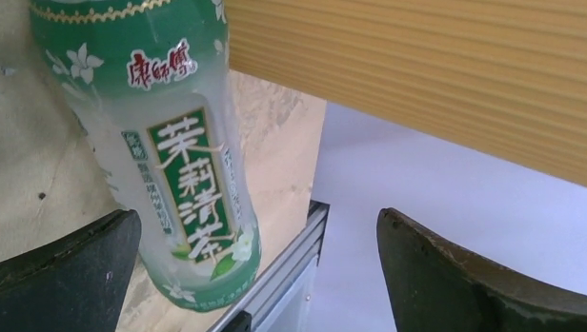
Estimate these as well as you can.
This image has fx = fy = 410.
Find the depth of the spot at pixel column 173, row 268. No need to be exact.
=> The depth is 19 centimeters.
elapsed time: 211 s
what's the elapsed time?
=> 211 s
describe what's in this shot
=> A bottle with Chinese writing and white flowers on its label is near a light speckled surface, with a ridged tan panel at the upper right and two dark gripper fingers at the lower edges.
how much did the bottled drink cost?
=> Can't tell, there's no price visible in the photo.
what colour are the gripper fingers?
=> They're black.
